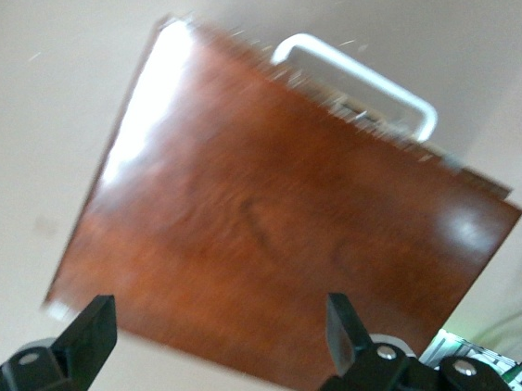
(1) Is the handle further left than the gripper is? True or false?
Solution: False.
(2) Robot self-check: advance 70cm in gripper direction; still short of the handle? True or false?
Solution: False.
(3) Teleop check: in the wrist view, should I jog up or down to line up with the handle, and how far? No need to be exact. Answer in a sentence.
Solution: Looking through the wrist camera, the vertical separation between the gripper's forward line and the handle is 20cm up.
